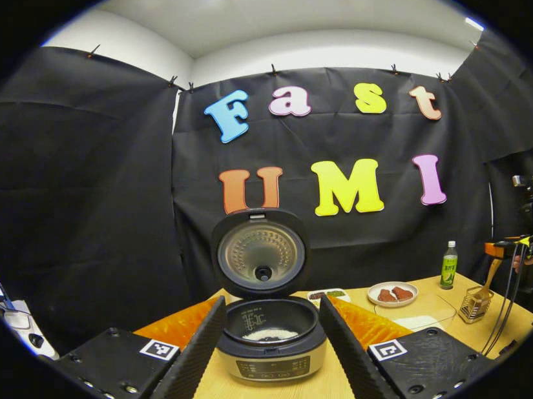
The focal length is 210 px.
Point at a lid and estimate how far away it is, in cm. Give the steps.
Location: (260, 252)
Endpoints: (211, 255), (308, 251)
Apparent span = √((308 − 211)² + (255 − 251)²) = 97 px
Real span ≈ 20.9 cm
Distance = focal length × real span / apparent span = 210 × 20.9 / 97 = 45.2 cm
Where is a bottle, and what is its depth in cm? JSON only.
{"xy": [449, 258], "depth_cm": 51.5}
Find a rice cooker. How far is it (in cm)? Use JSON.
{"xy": [271, 345], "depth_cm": 26.3}
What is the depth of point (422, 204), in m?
0.820
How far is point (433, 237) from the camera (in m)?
0.814
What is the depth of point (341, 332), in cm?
9.5
